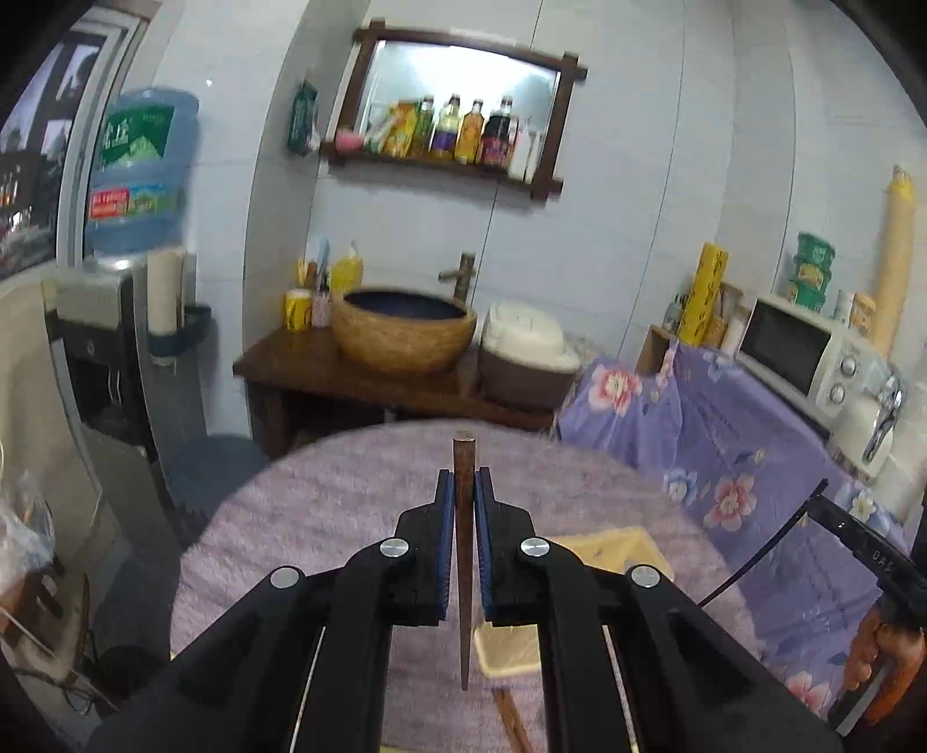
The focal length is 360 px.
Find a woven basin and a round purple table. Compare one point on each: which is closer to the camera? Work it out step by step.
Woven basin: pixel (402, 333), depth ≈ 75.5 cm
Round purple table: pixel (325, 497), depth ≈ 44.6 cm
Depths: 44.6 < 75.5
Closer to the camera: round purple table
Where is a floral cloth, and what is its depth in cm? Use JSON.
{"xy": [723, 422], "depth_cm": 78.5}
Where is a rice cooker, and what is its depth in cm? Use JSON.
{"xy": [527, 353], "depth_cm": 73.1}
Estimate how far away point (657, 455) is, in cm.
85.9
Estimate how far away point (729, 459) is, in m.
0.72
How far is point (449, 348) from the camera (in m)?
0.83
